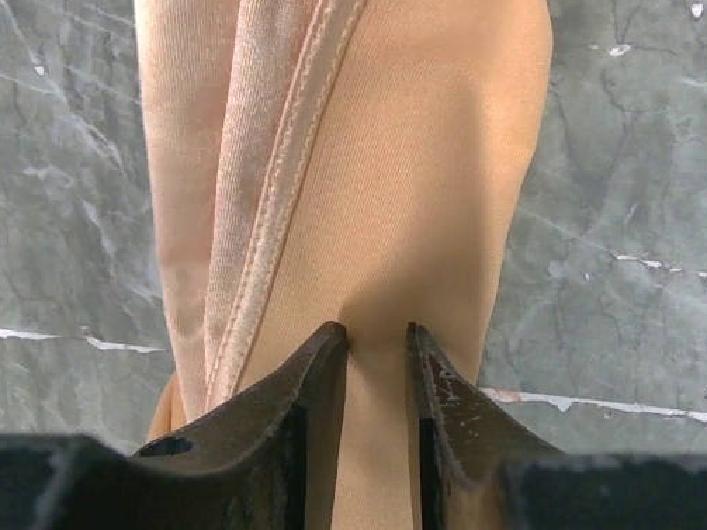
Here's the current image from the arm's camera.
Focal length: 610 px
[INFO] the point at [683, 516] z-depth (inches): 1.2
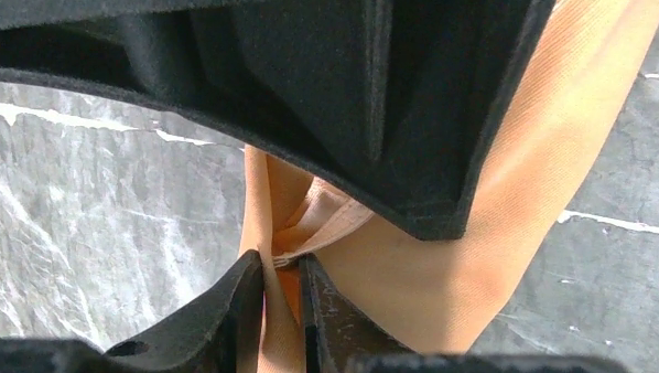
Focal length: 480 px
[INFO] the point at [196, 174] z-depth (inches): 7.2
